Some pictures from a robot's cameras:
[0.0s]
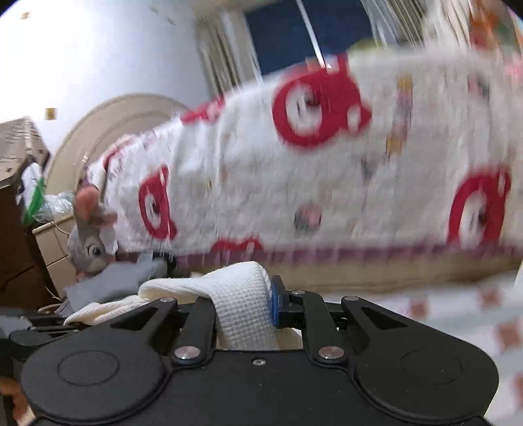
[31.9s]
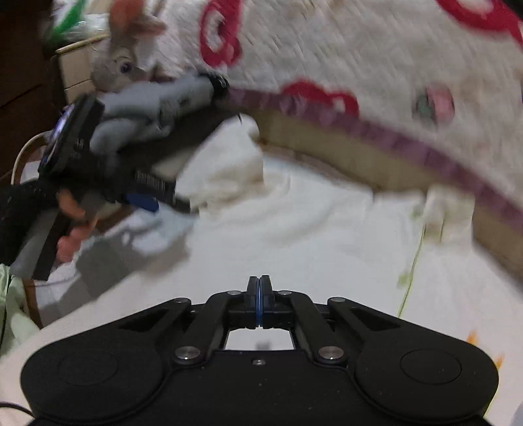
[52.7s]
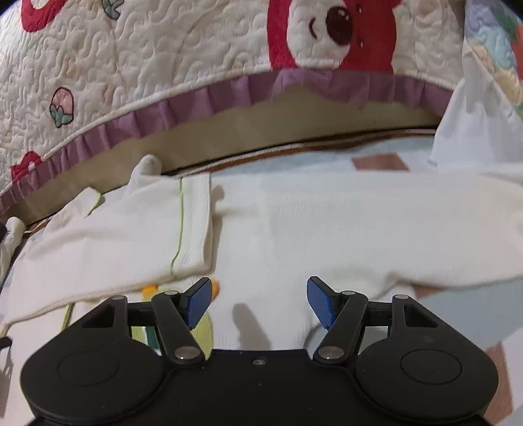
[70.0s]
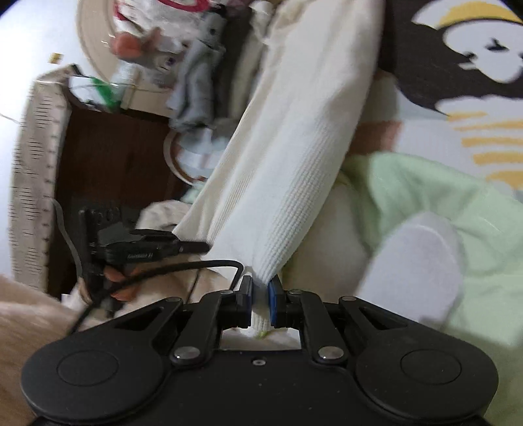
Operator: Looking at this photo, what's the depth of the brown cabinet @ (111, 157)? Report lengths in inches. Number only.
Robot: 31.9
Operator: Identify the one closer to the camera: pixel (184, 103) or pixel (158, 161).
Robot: pixel (184, 103)
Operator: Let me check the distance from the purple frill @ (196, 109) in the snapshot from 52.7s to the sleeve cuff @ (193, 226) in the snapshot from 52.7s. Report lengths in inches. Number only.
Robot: 7.6
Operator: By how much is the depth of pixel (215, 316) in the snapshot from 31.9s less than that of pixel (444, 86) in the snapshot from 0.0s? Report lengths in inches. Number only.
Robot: 10.7
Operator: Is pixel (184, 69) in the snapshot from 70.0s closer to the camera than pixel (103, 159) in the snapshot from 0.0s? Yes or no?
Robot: Yes.
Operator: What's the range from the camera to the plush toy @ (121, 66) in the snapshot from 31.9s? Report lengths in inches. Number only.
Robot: 17.7
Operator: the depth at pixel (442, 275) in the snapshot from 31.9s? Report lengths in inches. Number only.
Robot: 10.8
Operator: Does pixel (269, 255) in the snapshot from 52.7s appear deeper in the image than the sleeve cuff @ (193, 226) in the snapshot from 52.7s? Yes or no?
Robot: No.
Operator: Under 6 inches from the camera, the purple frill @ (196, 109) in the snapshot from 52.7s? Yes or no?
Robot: No.
